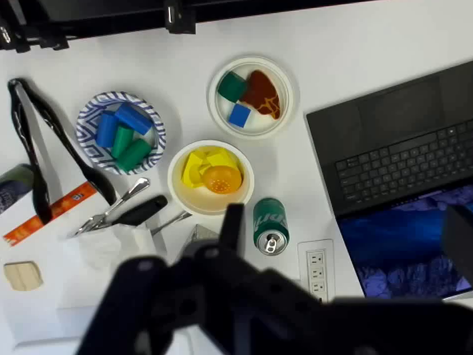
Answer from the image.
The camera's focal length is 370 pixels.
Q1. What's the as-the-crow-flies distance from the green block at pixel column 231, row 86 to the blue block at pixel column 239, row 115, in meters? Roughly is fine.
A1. roughly 0.05 meters

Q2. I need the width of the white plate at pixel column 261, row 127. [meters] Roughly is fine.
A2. About 0.16 meters across.

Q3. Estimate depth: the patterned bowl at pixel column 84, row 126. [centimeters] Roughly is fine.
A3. Looks like 62 centimeters.

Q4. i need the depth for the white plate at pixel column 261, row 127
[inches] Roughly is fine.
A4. Around 27 inches.

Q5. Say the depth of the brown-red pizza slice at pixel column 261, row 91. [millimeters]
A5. I'd estimate 666 millimeters.

